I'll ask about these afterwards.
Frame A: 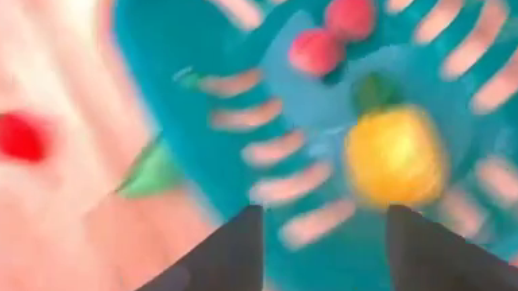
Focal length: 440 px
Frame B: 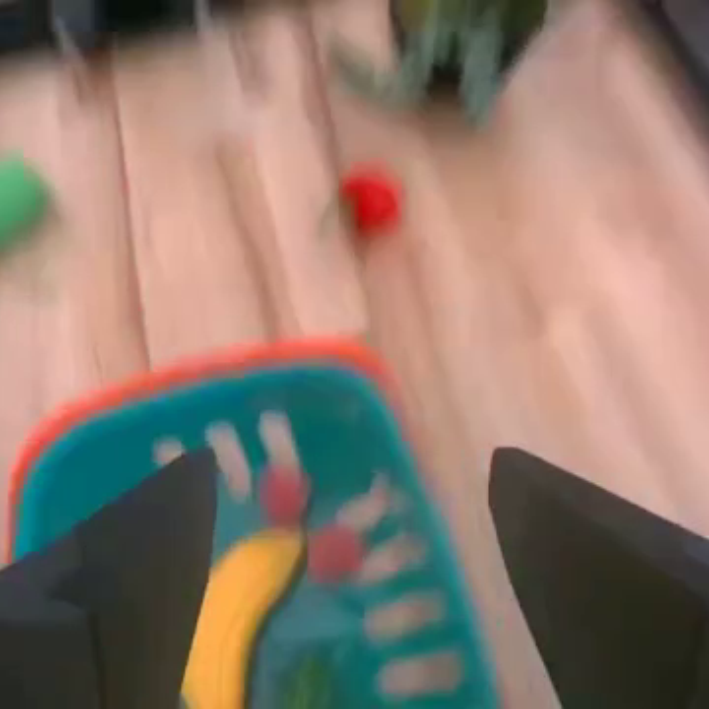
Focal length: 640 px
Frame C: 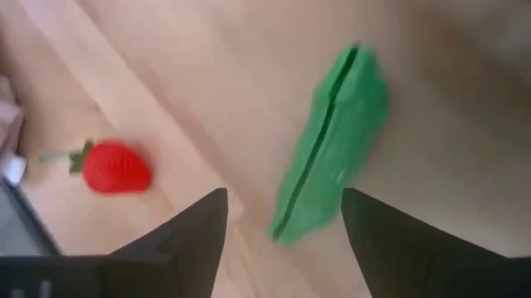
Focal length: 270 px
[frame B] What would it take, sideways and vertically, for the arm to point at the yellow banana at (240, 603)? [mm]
left: 40 millimetres, down: 163 millimetres
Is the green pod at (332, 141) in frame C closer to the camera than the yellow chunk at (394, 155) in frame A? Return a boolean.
true
